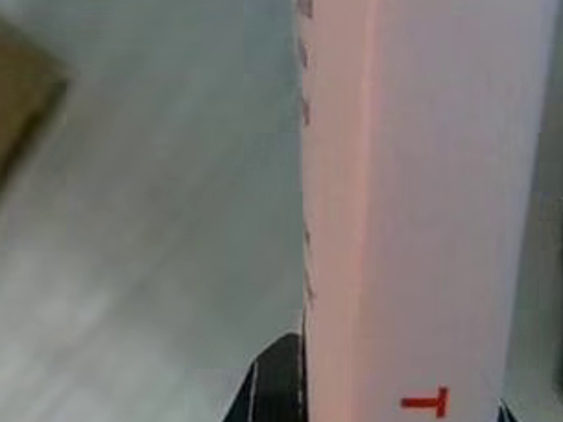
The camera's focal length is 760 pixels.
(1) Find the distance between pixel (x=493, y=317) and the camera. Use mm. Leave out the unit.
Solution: 57
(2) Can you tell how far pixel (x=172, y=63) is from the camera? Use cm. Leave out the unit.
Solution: 53.8
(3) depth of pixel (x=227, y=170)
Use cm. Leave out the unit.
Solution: 53.1
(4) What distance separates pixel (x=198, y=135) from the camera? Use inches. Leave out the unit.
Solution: 21.0
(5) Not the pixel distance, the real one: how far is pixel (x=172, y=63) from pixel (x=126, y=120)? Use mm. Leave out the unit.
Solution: 51
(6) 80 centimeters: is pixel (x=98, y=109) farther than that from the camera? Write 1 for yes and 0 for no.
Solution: 0
